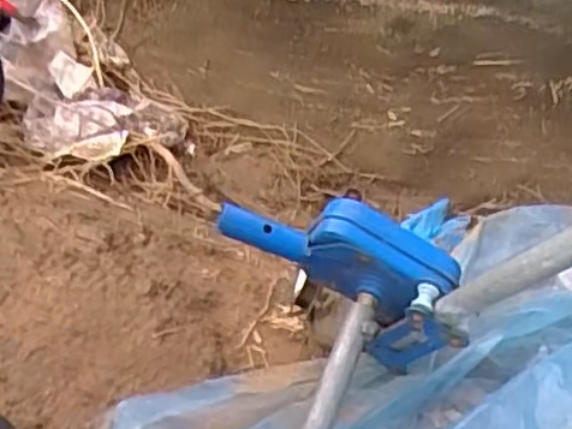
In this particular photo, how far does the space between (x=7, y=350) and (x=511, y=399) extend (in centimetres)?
55.1

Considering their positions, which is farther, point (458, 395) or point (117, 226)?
point (117, 226)

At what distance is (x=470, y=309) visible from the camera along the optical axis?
670 millimetres

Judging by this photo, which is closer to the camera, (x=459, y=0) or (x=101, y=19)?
(x=459, y=0)

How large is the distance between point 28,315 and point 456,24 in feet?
2.874

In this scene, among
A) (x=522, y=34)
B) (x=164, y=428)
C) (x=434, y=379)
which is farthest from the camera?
(x=522, y=34)

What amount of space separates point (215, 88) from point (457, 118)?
49.0cm

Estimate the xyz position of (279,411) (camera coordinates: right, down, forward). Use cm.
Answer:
(-0.5, 16.9, 69.0)

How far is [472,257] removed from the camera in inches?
36.40

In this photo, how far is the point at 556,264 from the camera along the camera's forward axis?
1.854 ft

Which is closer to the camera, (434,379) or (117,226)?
(434,379)

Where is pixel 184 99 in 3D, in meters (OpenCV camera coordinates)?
(-0.207, -0.238, 1.626)

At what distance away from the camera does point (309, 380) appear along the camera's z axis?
2.483 ft

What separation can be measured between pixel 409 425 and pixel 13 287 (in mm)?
522

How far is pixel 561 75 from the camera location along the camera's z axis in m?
1.344

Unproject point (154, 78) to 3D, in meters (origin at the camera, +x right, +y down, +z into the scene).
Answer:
(-0.272, -0.283, 1.645)

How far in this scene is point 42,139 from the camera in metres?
1.590

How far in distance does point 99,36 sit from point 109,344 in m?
0.939

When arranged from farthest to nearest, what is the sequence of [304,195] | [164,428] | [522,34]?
[304,195] → [522,34] → [164,428]

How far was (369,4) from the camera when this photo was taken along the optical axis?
1.464 meters

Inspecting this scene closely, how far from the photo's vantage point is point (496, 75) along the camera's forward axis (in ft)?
4.556

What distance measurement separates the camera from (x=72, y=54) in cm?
171.2

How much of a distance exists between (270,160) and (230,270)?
47.0 cm
